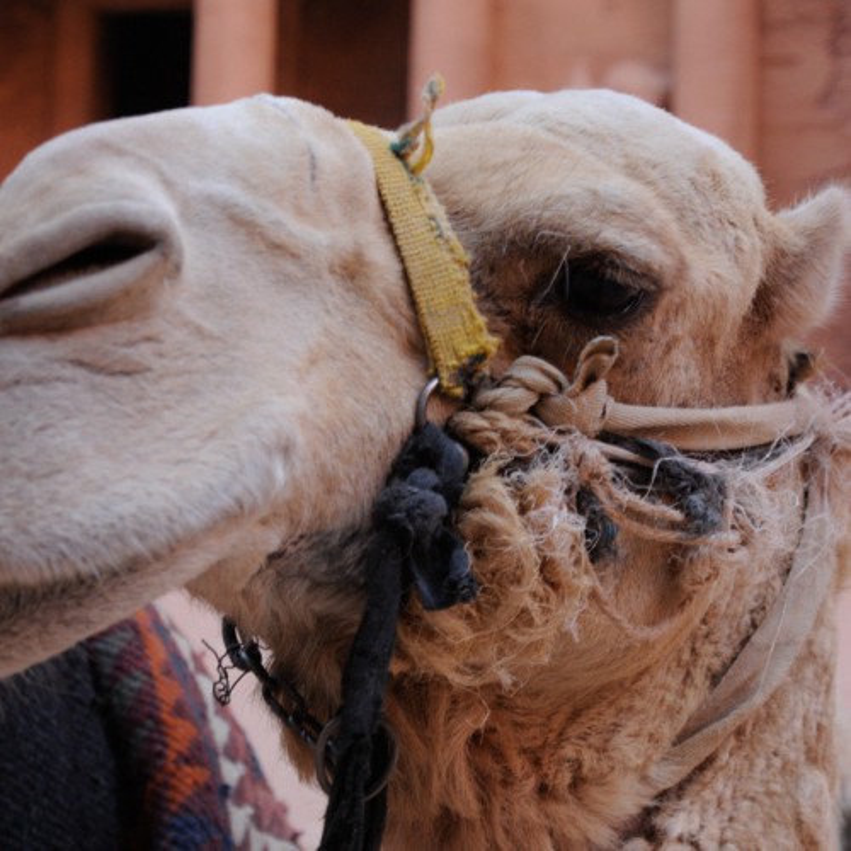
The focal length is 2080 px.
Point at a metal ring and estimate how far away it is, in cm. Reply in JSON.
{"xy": [329, 758], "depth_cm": 120.1}
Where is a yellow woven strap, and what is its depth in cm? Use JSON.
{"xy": [431, 268], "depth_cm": 119.8}
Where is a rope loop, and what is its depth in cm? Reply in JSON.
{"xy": [419, 130], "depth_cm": 122.6}
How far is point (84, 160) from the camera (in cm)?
107.5
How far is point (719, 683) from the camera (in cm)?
132.8
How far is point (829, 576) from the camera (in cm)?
136.6
